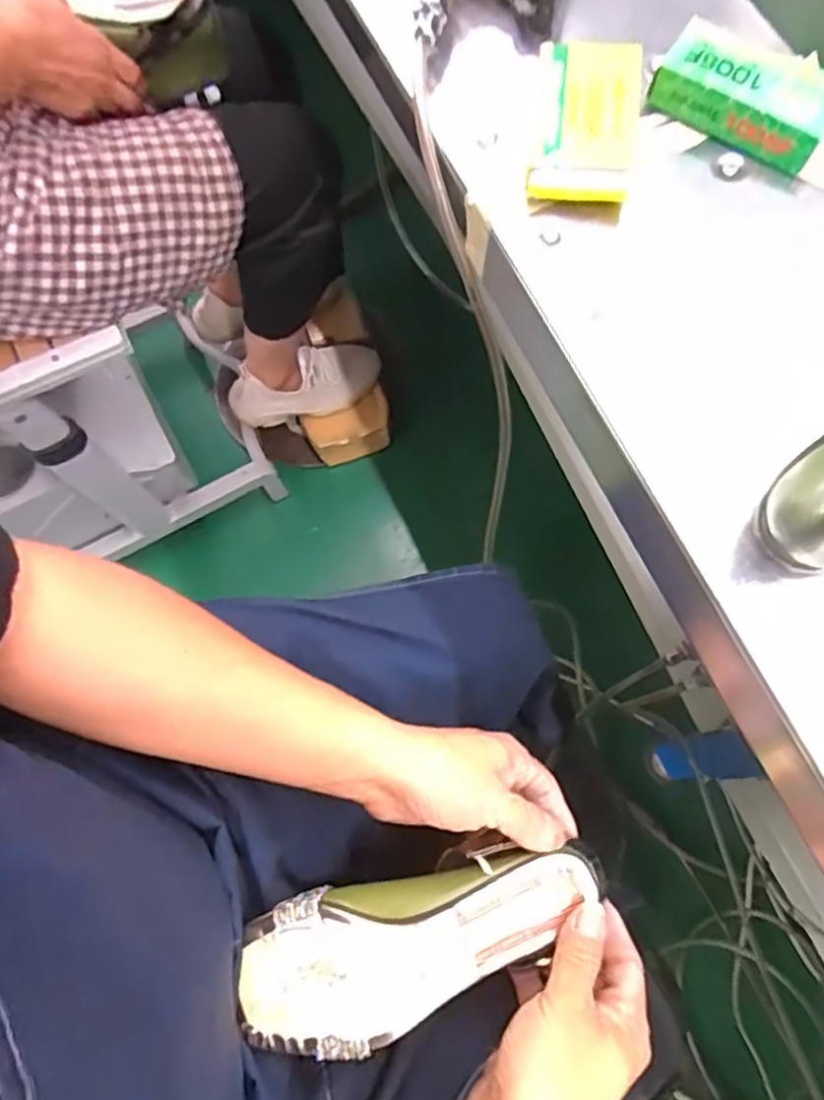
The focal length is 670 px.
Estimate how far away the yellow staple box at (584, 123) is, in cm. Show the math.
Edges: (594, 42), (577, 204)
True size ≈ 10.1 cm
Size in pixels = √((594 − 577)² + (204 − 42)²) = 163 px
Depth = focal length × true size ÷ size in pixels = 670 × 10.1 ÷ 163 = 41.5 cm
